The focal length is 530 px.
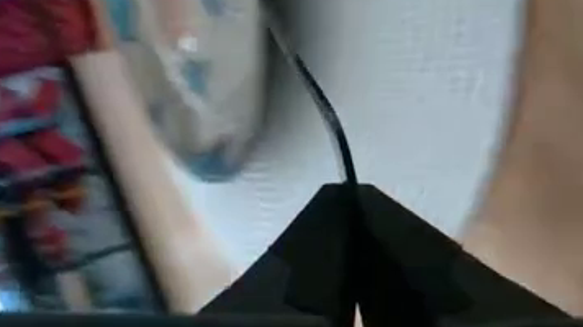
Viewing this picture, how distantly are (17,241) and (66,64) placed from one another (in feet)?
8.030

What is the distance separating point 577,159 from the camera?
132mm

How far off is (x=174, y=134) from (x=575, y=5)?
9.74 inches

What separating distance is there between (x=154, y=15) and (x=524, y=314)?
0.307 metres

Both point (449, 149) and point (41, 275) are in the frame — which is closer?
point (449, 149)

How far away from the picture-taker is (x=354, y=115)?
20.0 cm

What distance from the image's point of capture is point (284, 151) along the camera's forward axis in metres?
0.258

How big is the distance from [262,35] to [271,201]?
105 millimetres

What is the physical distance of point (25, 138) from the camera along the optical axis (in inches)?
142.70

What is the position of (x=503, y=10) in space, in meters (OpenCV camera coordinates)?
(0.054, -0.039, 0.132)

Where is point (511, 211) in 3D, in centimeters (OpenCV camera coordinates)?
(6.4, 1.4, 15.5)

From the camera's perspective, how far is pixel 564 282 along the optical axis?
14.8 cm

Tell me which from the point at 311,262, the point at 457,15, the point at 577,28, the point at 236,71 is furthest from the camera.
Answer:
the point at 236,71

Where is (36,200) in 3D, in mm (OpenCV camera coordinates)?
(-1459, 206, 3080)

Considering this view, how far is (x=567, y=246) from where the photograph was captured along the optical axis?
14.3 cm

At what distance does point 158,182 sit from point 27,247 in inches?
103.17

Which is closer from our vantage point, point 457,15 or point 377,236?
point 377,236

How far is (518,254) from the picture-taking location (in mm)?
159

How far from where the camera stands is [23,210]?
2.897 m

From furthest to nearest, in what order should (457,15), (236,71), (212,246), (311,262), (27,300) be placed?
(27,300), (212,246), (236,71), (457,15), (311,262)

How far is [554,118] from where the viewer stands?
0.133 m

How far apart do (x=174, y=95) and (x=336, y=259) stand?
270 mm

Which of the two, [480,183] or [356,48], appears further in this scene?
[356,48]
